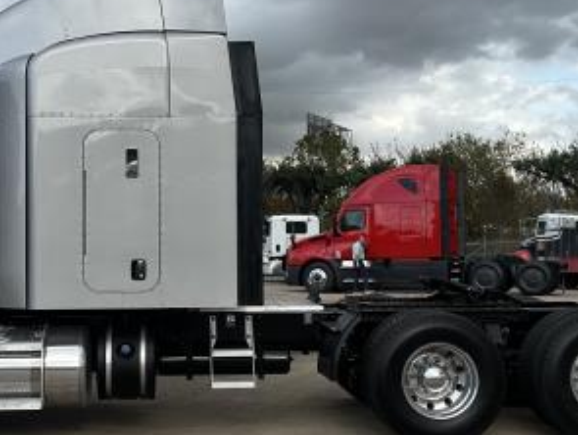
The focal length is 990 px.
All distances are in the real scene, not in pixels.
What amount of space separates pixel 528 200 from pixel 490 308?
57492 millimetres

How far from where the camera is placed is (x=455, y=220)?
22.3 meters

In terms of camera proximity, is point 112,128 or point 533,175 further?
point 533,175

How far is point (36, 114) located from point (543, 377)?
4.17 meters

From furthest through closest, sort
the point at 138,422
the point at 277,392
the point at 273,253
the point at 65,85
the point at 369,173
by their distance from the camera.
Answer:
the point at 369,173, the point at 273,253, the point at 277,392, the point at 138,422, the point at 65,85

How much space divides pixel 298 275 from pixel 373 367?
20.2 meters

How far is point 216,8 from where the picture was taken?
7420 millimetres

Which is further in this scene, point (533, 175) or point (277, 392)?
point (533, 175)

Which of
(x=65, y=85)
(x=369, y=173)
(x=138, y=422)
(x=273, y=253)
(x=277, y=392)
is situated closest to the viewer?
(x=65, y=85)

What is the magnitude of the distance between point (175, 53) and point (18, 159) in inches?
54.4

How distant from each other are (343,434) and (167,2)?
3640 millimetres

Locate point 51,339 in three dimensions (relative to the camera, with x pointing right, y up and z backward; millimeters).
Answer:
(-1740, -900, -7153)

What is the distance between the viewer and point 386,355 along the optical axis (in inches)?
288

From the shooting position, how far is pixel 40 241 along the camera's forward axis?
7005 mm

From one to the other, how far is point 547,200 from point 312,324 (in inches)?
2434

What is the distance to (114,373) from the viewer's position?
290 inches

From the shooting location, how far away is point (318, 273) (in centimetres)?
2628

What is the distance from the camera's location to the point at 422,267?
2345cm

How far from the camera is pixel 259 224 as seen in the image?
7417mm

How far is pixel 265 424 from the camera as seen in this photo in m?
8.41

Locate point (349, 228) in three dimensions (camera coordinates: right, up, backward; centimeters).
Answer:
(150, -27, -2541)

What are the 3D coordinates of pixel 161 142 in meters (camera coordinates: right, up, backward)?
(-0.93, 0.55, -7.12)

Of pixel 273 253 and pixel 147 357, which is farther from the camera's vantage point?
pixel 273 253
